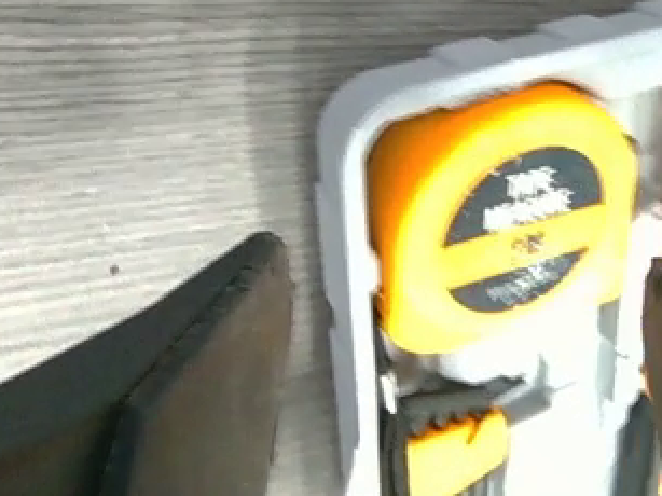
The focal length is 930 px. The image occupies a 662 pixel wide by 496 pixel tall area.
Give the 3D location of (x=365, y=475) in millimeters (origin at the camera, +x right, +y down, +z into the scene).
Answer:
(9, 49, 210)

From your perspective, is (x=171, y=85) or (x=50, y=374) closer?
(x=50, y=374)

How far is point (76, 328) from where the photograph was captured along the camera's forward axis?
0.19m

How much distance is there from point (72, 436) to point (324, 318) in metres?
0.14

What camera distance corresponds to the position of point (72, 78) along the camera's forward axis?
0.17 m

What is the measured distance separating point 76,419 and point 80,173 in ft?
0.32

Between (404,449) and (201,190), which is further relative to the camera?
(404,449)

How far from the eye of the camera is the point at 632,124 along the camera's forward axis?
0.678 feet

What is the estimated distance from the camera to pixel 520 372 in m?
0.24

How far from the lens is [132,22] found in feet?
0.54

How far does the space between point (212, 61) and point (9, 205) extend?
0.141ft

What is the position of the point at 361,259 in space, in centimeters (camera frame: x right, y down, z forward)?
(0.6, 0.2, 18.1)

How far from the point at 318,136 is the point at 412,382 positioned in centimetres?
7.0

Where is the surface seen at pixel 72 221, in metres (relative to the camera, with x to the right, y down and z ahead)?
(-0.046, -0.005, 0.181)

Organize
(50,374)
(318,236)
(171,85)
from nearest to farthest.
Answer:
(50,374) < (171,85) < (318,236)

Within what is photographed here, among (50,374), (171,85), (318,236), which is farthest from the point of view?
(318,236)

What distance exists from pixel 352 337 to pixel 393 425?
3.3cm

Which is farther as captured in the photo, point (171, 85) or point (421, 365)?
point (421, 365)

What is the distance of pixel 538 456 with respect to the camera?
27.4 centimetres

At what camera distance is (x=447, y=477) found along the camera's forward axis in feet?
0.76

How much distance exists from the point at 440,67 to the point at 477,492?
0.397 ft

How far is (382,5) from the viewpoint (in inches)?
7.12

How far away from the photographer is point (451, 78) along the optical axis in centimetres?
17.0
